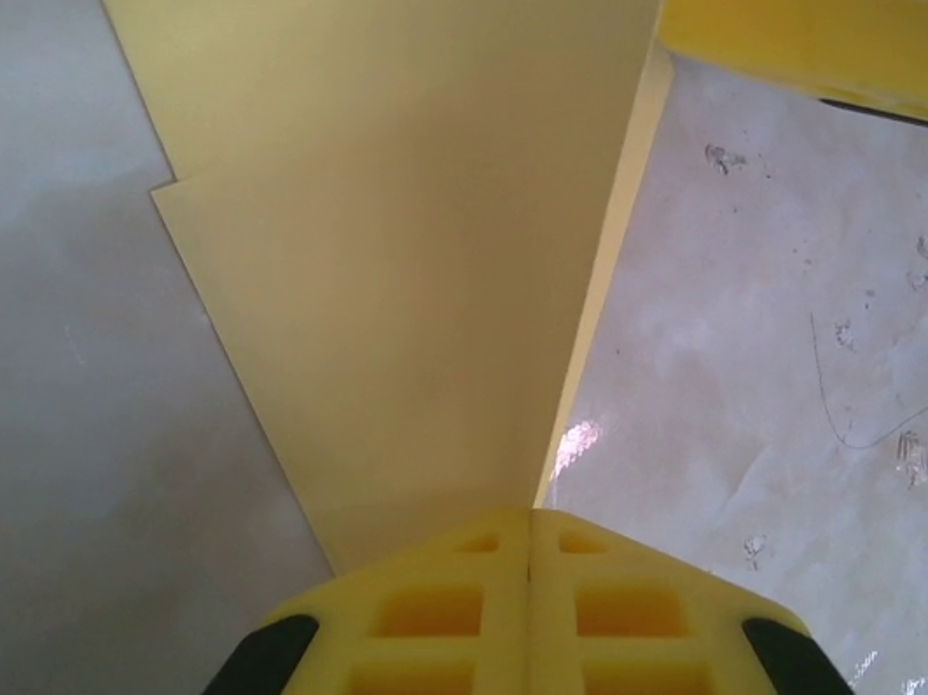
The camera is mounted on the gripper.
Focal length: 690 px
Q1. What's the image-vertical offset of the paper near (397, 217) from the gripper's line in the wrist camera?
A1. In the eye-in-hand camera, the up/down gap between the gripper's aim and the paper near (397, 217) is 36 mm up.

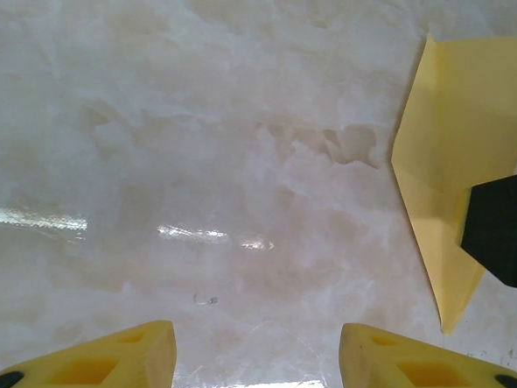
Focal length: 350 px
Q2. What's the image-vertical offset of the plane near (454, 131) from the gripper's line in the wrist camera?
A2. In the eye-in-hand camera, the up/down gap between the gripper's aim and the plane near (454, 131) is 18 mm up.

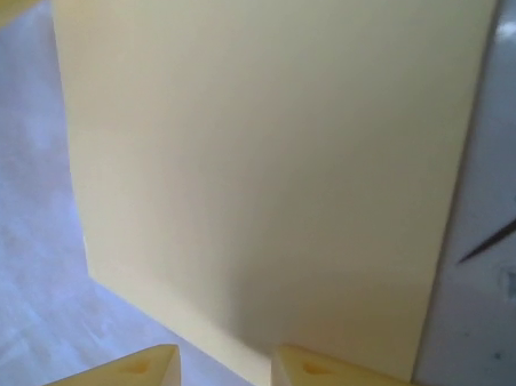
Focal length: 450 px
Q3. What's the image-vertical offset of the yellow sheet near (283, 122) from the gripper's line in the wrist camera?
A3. In the eye-in-hand camera, the up/down gap between the gripper's aim and the yellow sheet near (283, 122) is 51 mm up.

